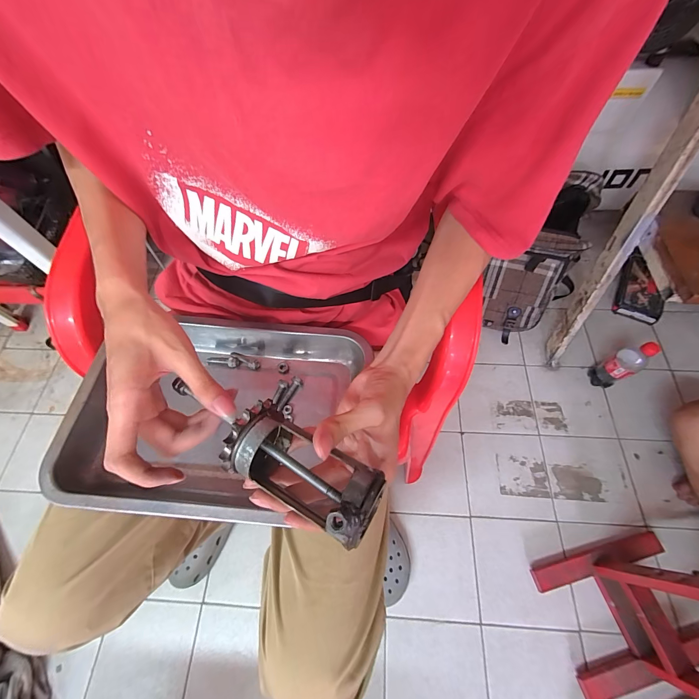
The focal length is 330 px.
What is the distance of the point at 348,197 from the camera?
261 millimetres

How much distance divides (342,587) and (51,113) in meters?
0.46

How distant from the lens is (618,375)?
34.56 inches

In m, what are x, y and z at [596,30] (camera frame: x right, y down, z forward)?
(0.120, -0.156, 0.160)

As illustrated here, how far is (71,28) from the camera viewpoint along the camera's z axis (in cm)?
19.3

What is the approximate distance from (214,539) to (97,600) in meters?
0.49

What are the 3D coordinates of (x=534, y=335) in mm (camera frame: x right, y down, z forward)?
(589, -45, 1041)

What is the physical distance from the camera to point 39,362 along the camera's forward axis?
1.07m

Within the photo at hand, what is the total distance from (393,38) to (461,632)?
0.98m

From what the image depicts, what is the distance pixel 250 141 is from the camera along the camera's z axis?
0.22 meters

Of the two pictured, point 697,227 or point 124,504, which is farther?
point 697,227

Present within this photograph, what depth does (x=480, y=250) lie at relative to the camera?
335 millimetres

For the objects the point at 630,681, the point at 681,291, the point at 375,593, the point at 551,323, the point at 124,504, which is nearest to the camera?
the point at 124,504

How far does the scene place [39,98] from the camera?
23.5cm

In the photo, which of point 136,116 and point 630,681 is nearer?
point 136,116

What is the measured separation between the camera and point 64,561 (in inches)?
12.32

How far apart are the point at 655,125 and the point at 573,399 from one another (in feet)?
2.44

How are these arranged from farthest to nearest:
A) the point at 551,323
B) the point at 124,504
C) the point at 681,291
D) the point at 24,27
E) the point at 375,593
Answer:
the point at 551,323 → the point at 681,291 → the point at 375,593 → the point at 124,504 → the point at 24,27

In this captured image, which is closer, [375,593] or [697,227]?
[375,593]

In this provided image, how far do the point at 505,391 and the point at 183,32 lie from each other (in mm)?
1004

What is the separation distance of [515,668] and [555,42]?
102.3cm

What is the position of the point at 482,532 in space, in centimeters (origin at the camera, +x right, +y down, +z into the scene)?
(32.4, 44.8, 80.0)

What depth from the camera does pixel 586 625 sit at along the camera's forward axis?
2.388 feet
